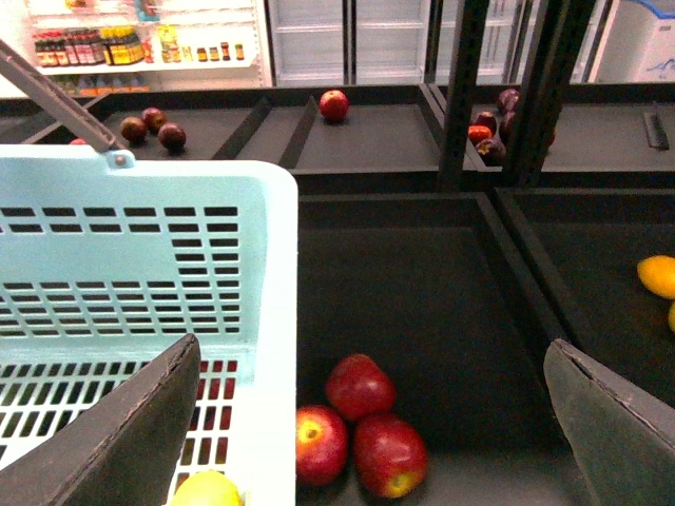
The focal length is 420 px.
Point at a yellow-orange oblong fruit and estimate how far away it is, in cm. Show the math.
Pixel: (656, 276)
Edges: (655, 255), (655, 294)
Size in the image = 294 - 255 = 39 px
Actual size ≈ 6.7 cm
Depth = focal length × actual size / size in the image = 420 × 6.7 / 39 = 72.2 cm
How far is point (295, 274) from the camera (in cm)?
23.7
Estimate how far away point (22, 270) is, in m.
0.327
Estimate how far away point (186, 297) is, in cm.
36.6
